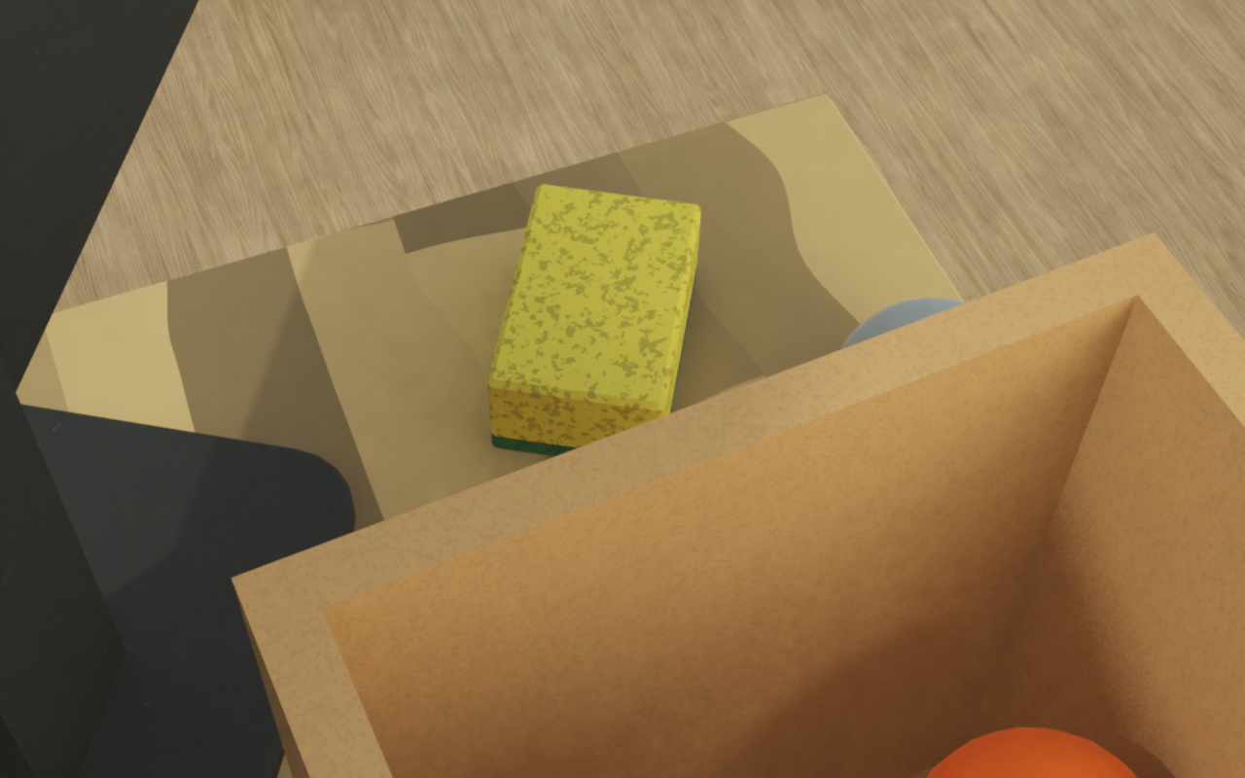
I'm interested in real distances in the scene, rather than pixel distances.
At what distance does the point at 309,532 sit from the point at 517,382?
3.19 inches

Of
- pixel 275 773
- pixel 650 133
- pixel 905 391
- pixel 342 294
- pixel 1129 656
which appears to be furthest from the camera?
pixel 650 133

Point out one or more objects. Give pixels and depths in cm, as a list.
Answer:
- sponge [592, 319]: 60.1 cm

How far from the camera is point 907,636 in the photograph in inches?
18.11

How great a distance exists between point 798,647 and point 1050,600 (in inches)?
2.75

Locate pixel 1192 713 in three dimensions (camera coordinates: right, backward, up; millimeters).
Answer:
(127, -412, -72)

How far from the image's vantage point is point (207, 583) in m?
0.57

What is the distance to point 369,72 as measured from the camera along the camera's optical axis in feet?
6.15

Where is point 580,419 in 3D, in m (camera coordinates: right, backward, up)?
(-0.014, -0.593, -0.010)

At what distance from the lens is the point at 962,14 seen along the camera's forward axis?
194.1 centimetres

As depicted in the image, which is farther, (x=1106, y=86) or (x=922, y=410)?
(x=1106, y=86)

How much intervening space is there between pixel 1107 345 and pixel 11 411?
259mm

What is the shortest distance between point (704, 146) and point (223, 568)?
0.813 ft

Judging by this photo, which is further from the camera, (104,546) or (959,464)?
(104,546)

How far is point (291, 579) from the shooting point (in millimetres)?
332

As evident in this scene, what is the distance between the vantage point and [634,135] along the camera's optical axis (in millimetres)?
1830

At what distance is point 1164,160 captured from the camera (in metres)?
1.82

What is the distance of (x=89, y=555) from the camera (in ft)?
1.89
